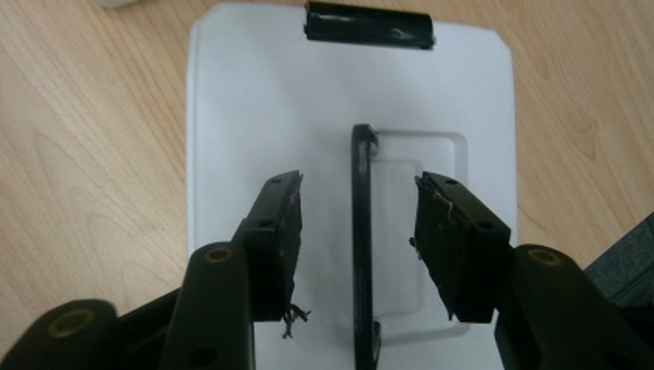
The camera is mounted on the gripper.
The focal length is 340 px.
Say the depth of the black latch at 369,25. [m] Close to 0.169 metres.
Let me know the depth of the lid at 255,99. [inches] It's 6.2 inches away.
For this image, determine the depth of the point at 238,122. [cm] Maybe 15.7 centimetres.
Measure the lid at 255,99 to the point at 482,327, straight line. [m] Straight line: 0.170 metres.
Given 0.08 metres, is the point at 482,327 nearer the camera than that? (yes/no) no
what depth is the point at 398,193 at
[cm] Depth: 17.9 centimetres.
